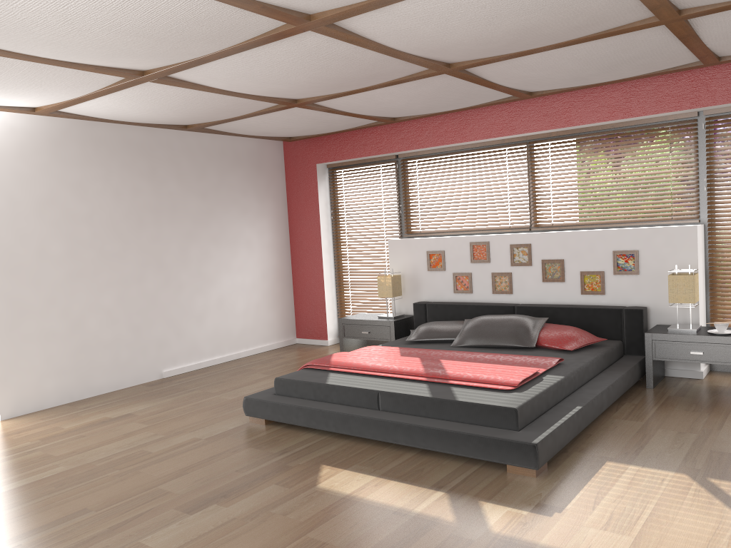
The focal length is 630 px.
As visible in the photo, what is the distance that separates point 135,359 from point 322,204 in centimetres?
269

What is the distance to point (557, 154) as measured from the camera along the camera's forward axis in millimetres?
5752

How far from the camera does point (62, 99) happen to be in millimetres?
4445

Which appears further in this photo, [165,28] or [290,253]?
[290,253]

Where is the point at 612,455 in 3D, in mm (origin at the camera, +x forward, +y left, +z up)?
(3488, -1359, -1001)

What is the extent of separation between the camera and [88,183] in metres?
5.56

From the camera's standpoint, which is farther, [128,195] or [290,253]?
[290,253]

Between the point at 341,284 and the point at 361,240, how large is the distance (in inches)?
23.0

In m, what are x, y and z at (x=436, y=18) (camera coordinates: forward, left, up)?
(3.12, -0.35, 1.26)

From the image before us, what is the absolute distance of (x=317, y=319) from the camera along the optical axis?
7.44 metres

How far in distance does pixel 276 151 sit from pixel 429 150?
6.35 ft

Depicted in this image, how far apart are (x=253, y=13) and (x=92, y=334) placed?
3.65m

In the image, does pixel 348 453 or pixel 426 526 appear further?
pixel 348 453

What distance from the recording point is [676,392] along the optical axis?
15.1 ft

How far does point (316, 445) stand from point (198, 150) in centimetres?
375

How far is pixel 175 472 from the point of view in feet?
12.0

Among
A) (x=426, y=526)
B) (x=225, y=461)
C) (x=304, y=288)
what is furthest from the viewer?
(x=304, y=288)

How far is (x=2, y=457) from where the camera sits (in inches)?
161

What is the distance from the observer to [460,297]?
6.16 meters

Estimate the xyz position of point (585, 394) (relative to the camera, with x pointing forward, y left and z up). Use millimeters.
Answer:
(4035, -1399, -771)

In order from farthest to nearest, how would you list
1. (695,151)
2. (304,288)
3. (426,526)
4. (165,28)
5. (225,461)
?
(304,288), (695,151), (225,461), (165,28), (426,526)

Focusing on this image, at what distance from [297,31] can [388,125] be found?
3405mm

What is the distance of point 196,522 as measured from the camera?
117 inches
